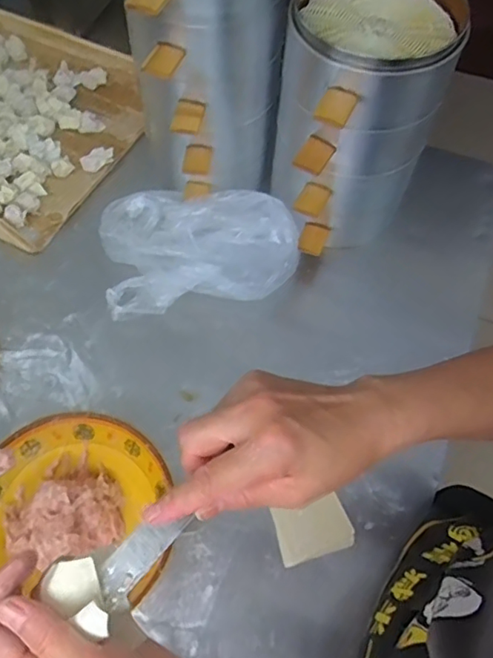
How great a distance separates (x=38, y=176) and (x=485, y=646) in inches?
29.04

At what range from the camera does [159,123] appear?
0.712m

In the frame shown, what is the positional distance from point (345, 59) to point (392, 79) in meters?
0.053

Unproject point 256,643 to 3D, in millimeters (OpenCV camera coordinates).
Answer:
(10, 301, 529)

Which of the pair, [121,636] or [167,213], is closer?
[121,636]

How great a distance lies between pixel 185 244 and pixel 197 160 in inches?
4.12

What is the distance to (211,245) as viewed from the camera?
2.206ft

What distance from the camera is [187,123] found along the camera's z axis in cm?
60.6

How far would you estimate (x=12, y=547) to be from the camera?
516 mm

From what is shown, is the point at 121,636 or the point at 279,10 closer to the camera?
the point at 121,636

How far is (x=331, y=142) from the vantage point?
1.961 ft

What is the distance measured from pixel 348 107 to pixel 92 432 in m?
0.411

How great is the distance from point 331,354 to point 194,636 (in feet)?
1.538

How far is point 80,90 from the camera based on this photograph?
2.772 ft

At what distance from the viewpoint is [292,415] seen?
296 millimetres

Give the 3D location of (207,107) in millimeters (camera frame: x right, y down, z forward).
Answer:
(-47, -261, 646)

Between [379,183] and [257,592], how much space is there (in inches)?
18.79

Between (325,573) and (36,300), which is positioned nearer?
(325,573)

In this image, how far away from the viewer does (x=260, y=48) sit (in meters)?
0.620

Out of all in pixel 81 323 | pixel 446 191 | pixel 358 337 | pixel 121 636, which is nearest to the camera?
pixel 121 636

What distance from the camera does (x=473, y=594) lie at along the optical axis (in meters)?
0.319

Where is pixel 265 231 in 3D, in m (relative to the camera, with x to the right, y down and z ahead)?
(0.022, -0.119, 0.672)

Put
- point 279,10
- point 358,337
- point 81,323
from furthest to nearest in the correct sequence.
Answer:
point 358,337, point 81,323, point 279,10
